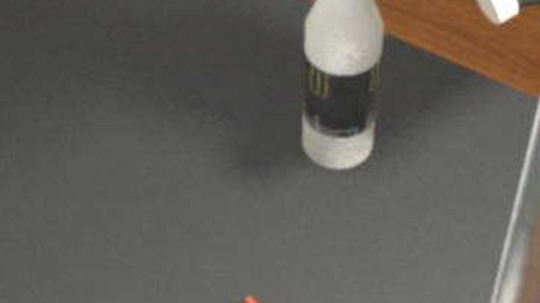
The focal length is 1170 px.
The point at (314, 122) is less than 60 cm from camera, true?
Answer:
no
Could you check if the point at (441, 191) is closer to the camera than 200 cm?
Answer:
yes
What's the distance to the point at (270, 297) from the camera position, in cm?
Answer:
90.4 cm
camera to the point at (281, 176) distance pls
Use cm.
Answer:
97.9 cm
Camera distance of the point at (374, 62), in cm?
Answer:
89.9 cm
